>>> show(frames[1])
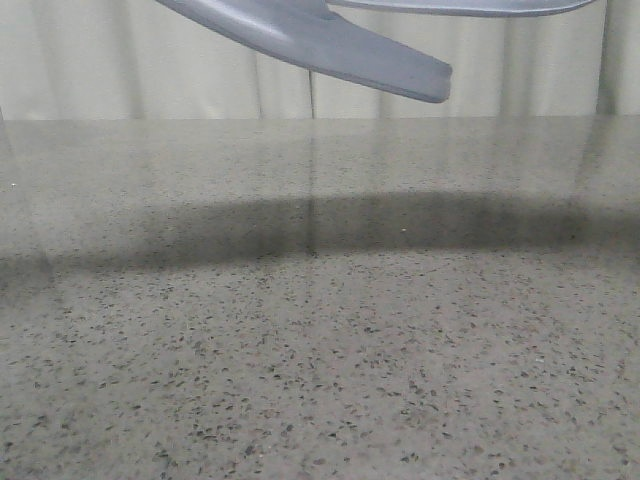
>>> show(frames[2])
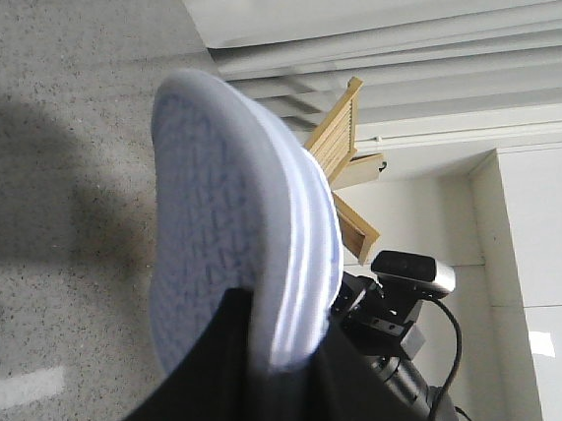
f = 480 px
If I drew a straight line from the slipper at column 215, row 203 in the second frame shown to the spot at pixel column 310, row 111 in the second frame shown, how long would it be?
112.1 centimeters
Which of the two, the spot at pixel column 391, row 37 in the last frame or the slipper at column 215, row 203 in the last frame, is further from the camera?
the spot at pixel column 391, row 37 in the last frame
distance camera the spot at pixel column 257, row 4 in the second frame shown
75.8 centimeters
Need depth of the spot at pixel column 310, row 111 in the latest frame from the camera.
122.9 centimeters
